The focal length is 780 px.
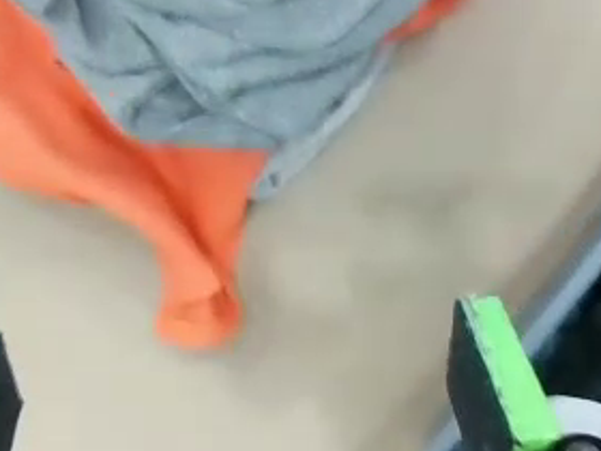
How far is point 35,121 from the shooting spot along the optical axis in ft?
1.187

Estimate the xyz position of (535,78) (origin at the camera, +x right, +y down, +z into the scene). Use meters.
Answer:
(0.117, -0.071, 0.370)

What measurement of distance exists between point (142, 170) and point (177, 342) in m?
0.087

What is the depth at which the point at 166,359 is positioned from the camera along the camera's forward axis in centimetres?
39.5

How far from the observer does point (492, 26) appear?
375 millimetres

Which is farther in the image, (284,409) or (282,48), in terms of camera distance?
(284,409)

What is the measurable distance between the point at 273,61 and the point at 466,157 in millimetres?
115

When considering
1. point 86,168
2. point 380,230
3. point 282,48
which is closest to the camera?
point 282,48

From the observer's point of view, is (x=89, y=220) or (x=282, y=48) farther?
(x=89, y=220)

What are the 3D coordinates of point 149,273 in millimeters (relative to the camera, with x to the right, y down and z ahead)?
(-78, 25, 398)

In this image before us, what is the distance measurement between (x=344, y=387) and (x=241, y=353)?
54mm

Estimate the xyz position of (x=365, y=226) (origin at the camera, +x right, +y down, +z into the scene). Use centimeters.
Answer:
(3.2, 0.1, 38.2)

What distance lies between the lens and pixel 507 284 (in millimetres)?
370

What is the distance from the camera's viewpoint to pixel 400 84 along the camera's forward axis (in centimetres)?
38.1

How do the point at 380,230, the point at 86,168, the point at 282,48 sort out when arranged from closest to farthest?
the point at 282,48 < the point at 86,168 < the point at 380,230

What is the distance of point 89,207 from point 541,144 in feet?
0.770

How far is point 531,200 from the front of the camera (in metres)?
0.369

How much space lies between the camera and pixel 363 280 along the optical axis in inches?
14.99

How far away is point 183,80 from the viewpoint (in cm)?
31.9

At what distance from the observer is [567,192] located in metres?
0.366

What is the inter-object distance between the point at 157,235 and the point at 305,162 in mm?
80

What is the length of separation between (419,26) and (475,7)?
0.040 m

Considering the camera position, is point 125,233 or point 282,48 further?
point 125,233
